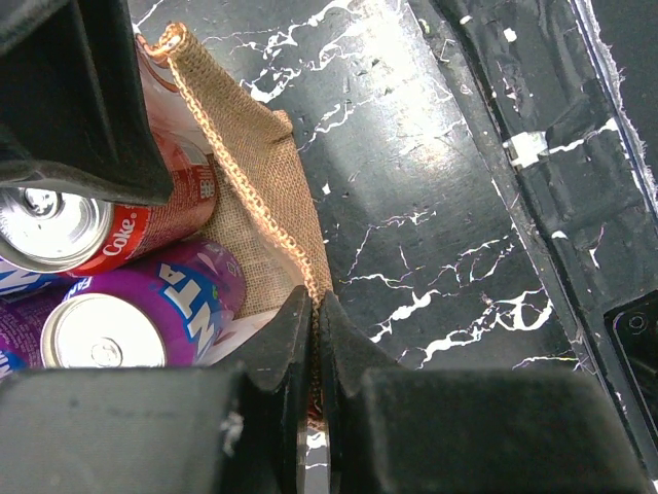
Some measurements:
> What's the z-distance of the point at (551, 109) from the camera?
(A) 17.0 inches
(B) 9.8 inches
B
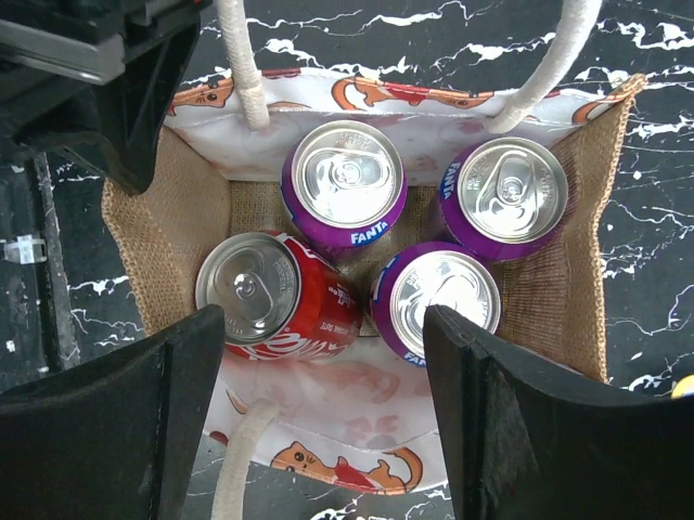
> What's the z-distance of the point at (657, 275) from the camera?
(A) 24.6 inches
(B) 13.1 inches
B
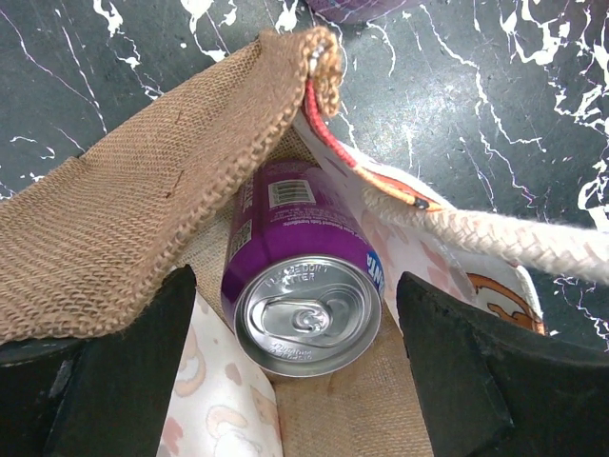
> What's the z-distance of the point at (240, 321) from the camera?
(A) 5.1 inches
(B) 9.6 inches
A
